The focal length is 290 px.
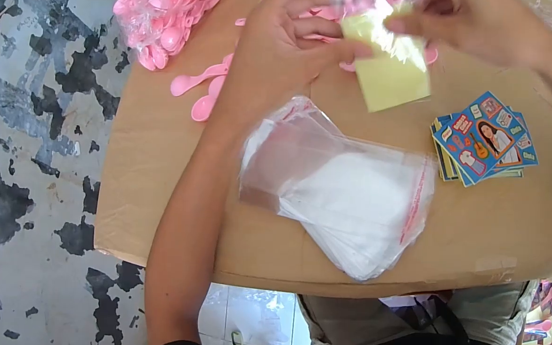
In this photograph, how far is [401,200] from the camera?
0.238 meters

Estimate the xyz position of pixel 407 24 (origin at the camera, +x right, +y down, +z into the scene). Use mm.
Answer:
(95, -111, 178)

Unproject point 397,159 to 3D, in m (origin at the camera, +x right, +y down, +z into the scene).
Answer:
(0.112, -0.012, 0.253)

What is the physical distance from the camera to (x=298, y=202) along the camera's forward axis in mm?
276

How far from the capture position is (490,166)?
0.206 meters

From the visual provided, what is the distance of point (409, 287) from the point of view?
0.234m

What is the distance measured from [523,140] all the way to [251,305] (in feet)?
3.636

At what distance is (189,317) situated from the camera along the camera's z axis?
27.1cm

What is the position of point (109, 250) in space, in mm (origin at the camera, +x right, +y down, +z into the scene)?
(-249, 115, 368)

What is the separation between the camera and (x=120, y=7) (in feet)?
1.154

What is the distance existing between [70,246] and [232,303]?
0.681 m

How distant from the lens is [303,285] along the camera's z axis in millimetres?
268

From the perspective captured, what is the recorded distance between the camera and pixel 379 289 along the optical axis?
24.3 centimetres

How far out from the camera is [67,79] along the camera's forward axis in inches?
29.40

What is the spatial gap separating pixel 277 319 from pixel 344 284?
3.138 ft
